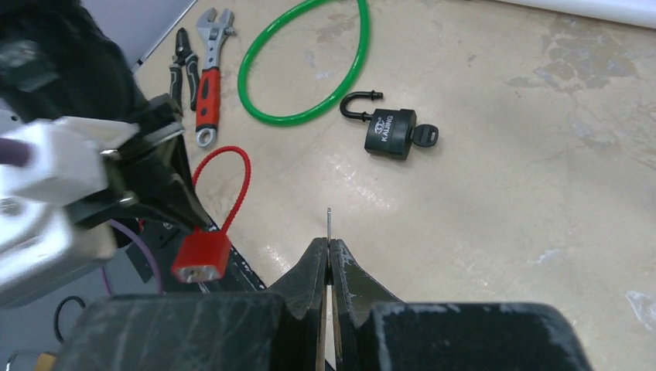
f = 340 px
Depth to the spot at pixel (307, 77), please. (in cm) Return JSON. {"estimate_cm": 47.1}
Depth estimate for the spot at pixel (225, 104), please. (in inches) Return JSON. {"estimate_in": 20.0}
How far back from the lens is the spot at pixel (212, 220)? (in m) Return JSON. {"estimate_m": 0.458}
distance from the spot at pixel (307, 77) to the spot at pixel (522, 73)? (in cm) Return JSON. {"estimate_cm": 26.8}
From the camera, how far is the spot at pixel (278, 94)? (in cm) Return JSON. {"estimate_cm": 48.0}
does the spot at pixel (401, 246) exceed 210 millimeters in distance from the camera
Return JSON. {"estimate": true}
